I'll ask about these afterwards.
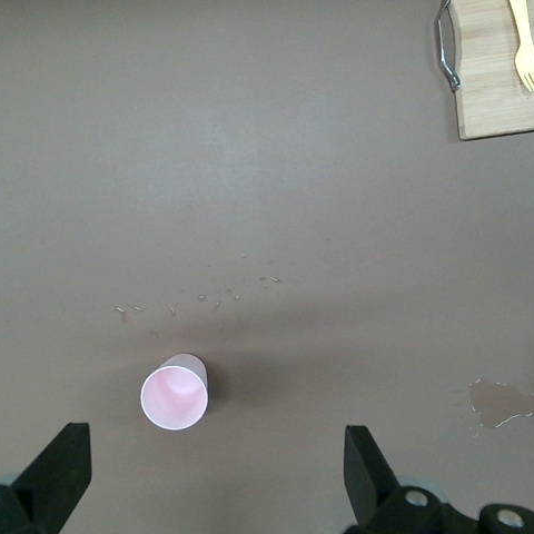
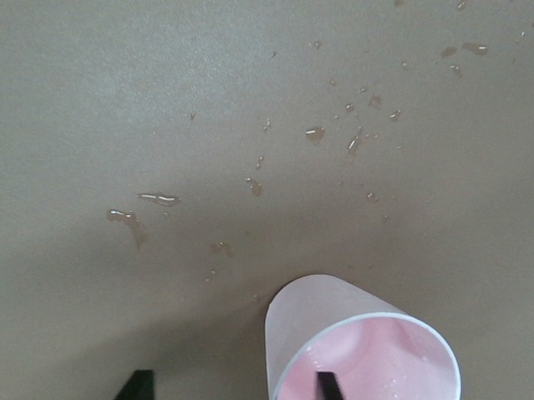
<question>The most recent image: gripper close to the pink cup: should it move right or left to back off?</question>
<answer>Left.</answer>
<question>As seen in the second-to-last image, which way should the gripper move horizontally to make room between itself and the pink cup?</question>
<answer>Right.</answer>
